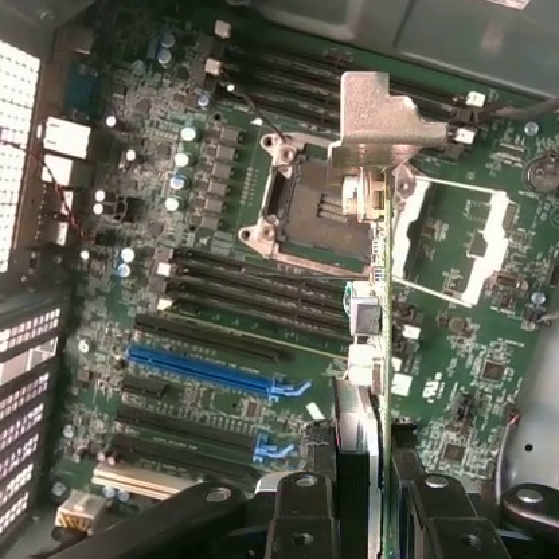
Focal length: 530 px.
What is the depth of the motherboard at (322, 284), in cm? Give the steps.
Real size ≈ 29.1 cm
Endpoints: (57, 234), (536, 325)
Apparent size = √((536 - 57)² + (325 - 234)²) = 488 px
Depth = focal length · real size / apparent size = 530 · 29.1 / 488 = 31.6 cm
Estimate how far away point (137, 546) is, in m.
0.083
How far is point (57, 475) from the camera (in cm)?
34.4
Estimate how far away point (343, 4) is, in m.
0.255
